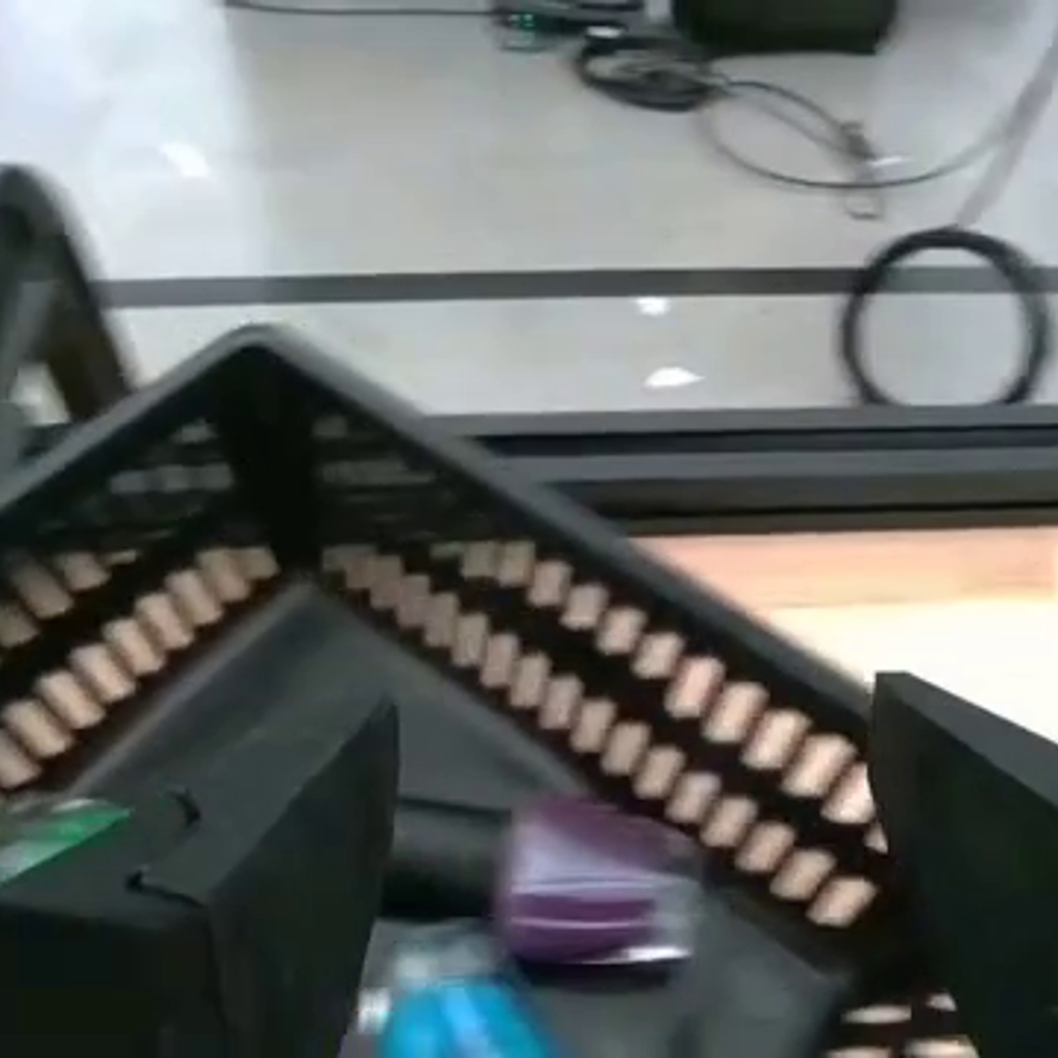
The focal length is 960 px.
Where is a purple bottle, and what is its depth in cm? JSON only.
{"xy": [595, 880], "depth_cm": 14.3}
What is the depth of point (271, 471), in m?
0.175
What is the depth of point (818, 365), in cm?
144.9
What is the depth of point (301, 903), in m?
0.073
